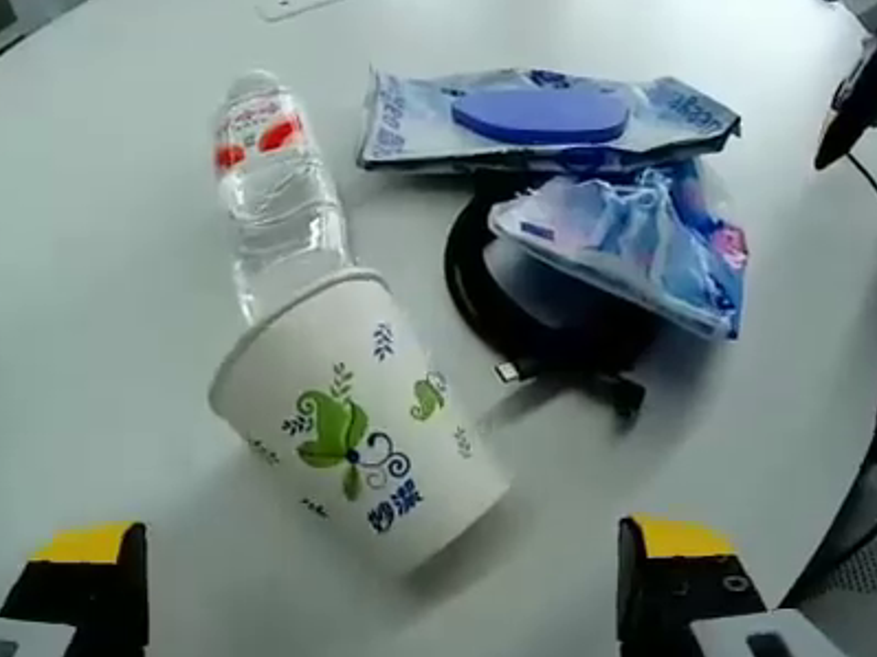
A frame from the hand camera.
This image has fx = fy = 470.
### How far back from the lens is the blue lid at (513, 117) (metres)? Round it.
The blue lid at (513, 117) sits about 0.23 metres away.

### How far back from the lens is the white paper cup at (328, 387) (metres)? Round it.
The white paper cup at (328, 387) sits about 0.12 metres away.

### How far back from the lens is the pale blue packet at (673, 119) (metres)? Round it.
The pale blue packet at (673, 119) sits about 0.21 metres away.

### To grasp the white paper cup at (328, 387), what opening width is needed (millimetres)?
Around 55 millimetres, I'd say.

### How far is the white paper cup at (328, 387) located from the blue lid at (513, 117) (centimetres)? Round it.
About 19 centimetres apart.

